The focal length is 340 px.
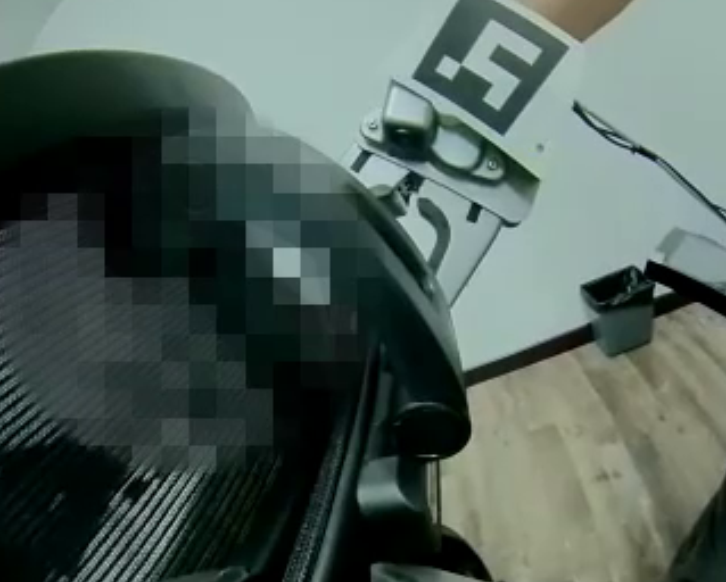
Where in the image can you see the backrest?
[137,389]

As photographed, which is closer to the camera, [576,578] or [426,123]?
[426,123]

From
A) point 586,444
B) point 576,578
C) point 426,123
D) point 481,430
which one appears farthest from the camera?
point 481,430

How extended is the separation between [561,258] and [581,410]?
568 mm

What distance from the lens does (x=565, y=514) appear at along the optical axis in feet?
2.73

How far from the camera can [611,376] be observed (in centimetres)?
121.5

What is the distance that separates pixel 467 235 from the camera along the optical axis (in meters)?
0.21

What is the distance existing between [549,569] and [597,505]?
0.24 meters

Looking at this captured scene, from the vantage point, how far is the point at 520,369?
1493 mm

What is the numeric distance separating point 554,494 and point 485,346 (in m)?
0.69

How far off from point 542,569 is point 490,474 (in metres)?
0.39

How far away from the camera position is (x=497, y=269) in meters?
1.34

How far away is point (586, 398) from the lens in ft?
3.89

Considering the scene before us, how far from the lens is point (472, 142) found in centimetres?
19.0

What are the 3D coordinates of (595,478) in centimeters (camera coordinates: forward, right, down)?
(89.2, 75.5, 52.2)

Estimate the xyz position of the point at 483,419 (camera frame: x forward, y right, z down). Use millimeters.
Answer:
(1334, 511, 499)

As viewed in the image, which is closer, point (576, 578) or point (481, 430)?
point (576, 578)

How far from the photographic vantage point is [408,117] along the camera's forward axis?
0.593 ft
